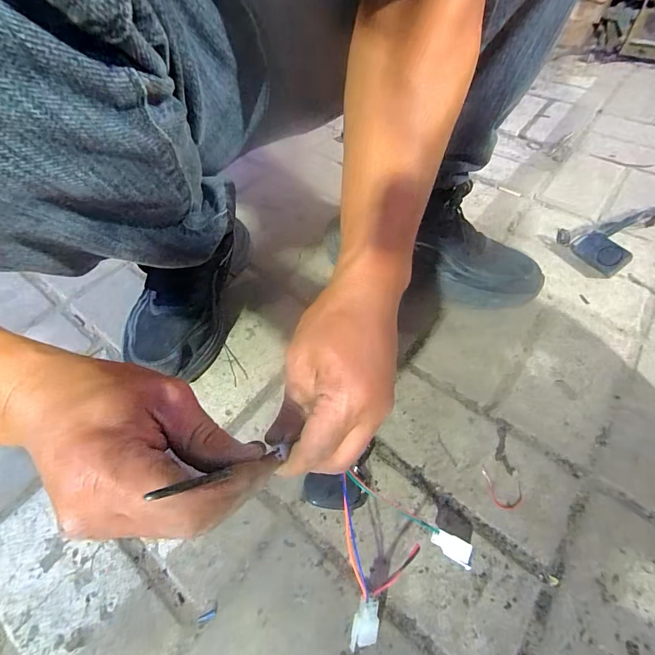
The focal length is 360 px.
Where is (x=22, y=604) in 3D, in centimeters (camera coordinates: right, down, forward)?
(-24.5, 22.3, 28.1)

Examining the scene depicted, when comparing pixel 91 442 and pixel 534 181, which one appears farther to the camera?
pixel 534 181

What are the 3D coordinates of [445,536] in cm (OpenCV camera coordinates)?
(9.6, 17.0, 28.9)

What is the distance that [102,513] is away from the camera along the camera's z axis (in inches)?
5.30

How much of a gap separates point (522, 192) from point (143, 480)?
0.68m

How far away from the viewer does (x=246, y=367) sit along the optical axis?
0.41 m

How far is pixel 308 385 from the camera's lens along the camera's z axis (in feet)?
0.69

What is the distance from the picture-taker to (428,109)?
0.761ft

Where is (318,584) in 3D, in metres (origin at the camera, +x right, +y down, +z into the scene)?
(-0.008, 0.210, 0.288)

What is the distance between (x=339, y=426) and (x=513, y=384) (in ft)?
0.95

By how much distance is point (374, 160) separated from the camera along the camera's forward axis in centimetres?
23.0

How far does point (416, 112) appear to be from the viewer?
23.0 cm

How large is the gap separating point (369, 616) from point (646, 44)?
1.34 metres

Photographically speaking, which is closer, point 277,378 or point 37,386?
point 37,386

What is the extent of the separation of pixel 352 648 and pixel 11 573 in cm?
28.6

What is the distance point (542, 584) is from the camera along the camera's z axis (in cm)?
28.3

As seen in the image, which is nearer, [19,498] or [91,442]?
[91,442]

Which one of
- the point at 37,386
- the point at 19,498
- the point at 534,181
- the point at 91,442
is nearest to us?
the point at 91,442

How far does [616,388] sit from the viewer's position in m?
0.39

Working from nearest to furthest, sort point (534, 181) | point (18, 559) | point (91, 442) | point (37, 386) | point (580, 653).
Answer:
1. point (91, 442)
2. point (37, 386)
3. point (580, 653)
4. point (18, 559)
5. point (534, 181)

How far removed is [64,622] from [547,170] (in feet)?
2.85

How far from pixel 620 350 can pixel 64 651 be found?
602 millimetres

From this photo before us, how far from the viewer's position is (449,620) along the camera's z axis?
0.27 meters
